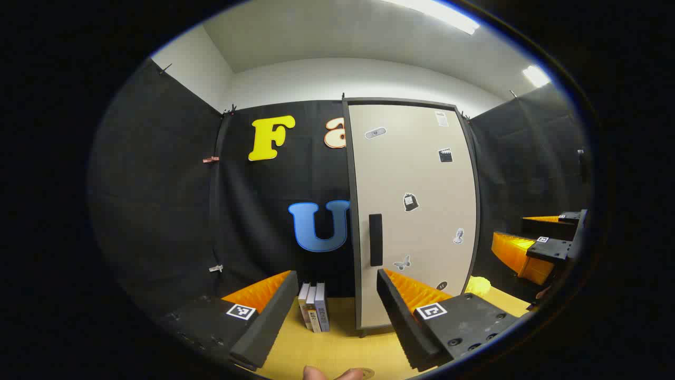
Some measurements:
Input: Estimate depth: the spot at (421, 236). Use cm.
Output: 38.3cm
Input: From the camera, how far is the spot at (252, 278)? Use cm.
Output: 79.3cm
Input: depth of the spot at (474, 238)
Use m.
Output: 0.362m
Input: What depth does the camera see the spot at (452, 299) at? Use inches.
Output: 2.5in
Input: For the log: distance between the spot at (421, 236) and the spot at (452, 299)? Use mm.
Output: 356mm
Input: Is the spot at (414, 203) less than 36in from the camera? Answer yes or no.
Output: yes
